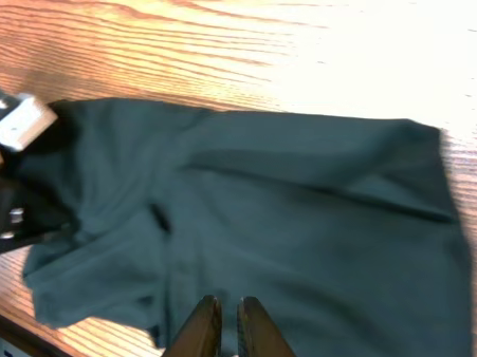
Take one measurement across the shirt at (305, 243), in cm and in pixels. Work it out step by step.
True size ≈ 33.0 cm
Edges: (72, 226), (471, 256)
Apparent size = sqrt((471 - 72)^2 + (256 - 226)^2) = 400 px
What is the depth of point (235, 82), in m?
0.261
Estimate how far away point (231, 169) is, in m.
0.269
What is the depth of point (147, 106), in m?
0.294
